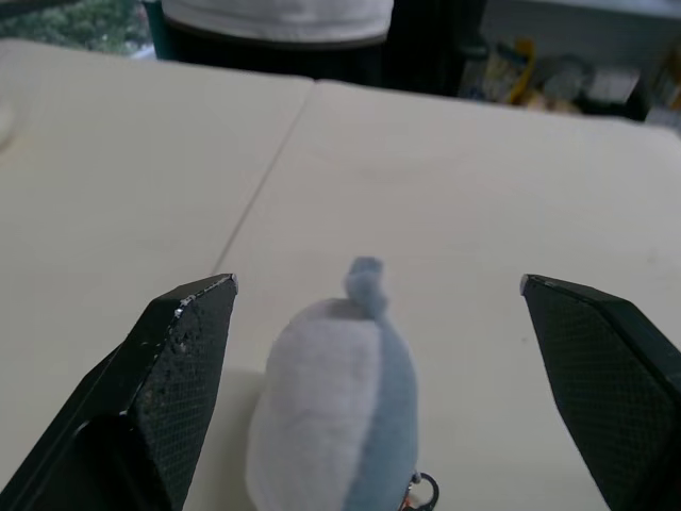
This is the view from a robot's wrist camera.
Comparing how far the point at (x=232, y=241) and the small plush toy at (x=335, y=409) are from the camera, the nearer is the small plush toy at (x=335, y=409).
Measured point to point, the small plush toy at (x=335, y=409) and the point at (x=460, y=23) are 881 mm apart.
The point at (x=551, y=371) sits 90 mm from the camera.
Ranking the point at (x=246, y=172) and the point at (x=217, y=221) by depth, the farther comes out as the point at (x=246, y=172).
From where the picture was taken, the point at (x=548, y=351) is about 91 mm away.
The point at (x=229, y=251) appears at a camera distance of 268 mm.
